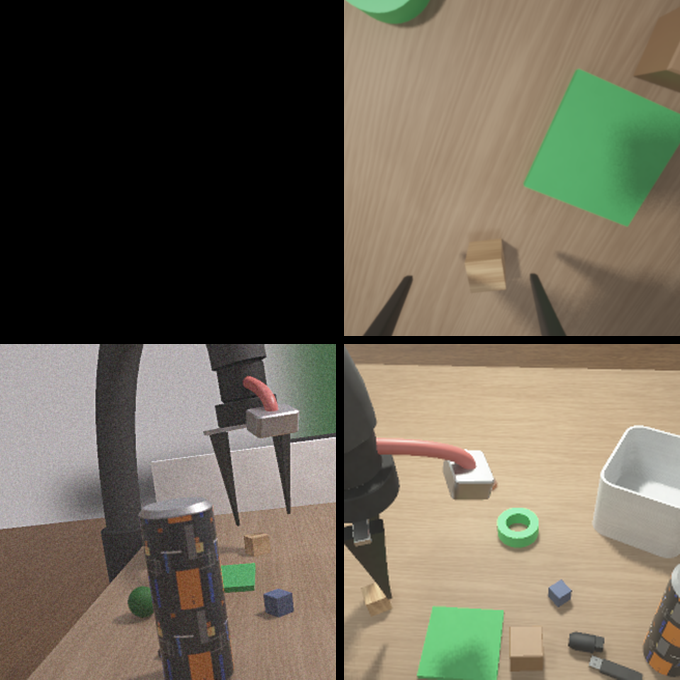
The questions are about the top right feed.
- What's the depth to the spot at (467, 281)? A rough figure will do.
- 19 cm.
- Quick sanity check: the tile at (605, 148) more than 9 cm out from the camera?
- Yep.
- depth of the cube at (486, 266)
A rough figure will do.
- 16 cm.
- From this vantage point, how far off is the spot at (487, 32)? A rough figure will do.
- 15 cm.
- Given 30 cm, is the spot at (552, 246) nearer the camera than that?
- Yep.
